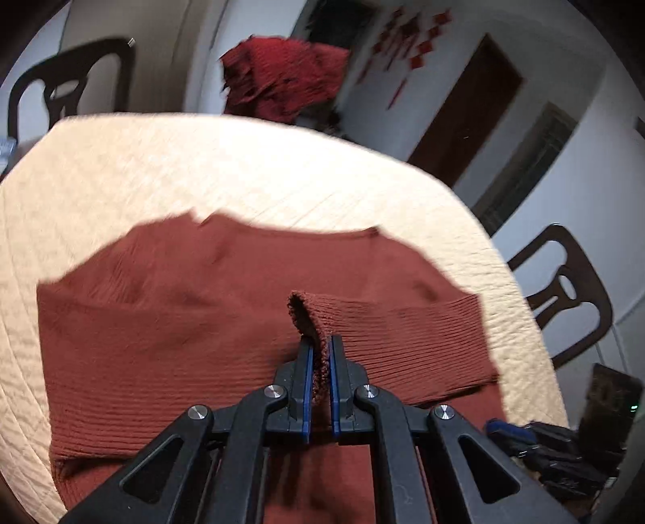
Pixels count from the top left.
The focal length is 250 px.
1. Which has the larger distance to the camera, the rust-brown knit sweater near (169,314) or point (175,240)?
point (175,240)
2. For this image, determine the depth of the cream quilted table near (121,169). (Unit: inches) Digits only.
7.6
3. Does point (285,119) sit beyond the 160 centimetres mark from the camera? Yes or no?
No.
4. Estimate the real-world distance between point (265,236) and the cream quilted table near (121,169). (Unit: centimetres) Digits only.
19.8
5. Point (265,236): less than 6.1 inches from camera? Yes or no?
No.
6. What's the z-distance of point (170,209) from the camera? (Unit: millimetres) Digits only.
188
